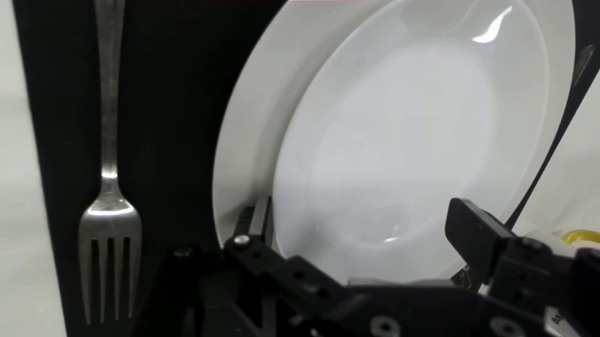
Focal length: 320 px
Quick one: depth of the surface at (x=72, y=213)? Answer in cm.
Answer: 14.1cm.
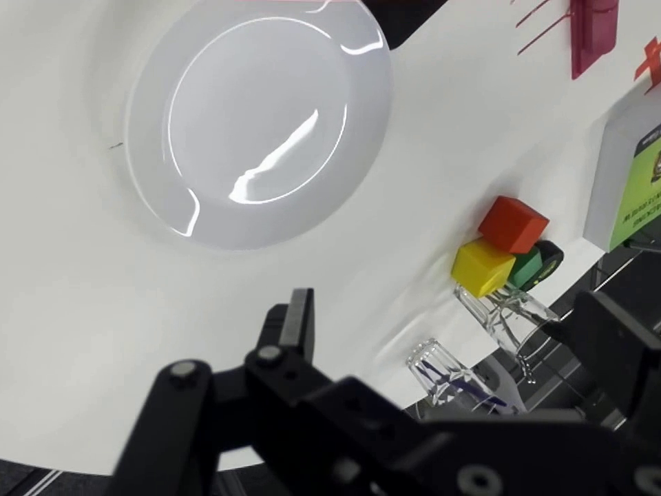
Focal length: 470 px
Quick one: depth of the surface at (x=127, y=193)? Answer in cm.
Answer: 29.8cm.
